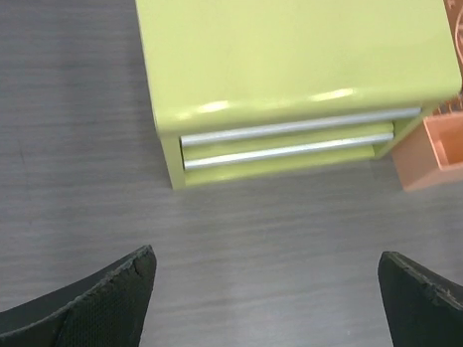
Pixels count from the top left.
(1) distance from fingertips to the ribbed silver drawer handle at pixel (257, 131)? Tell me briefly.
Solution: Something like 21.5 cm.
